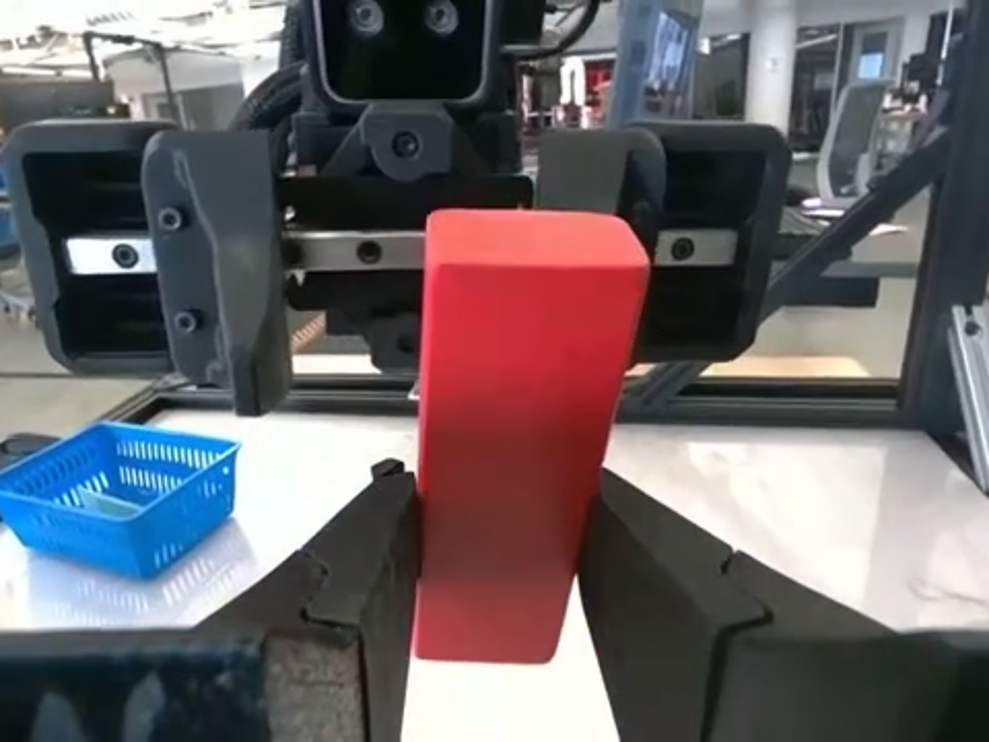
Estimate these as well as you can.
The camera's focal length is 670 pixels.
The true width of the red bar block located at (518, 421) is 3 cm.
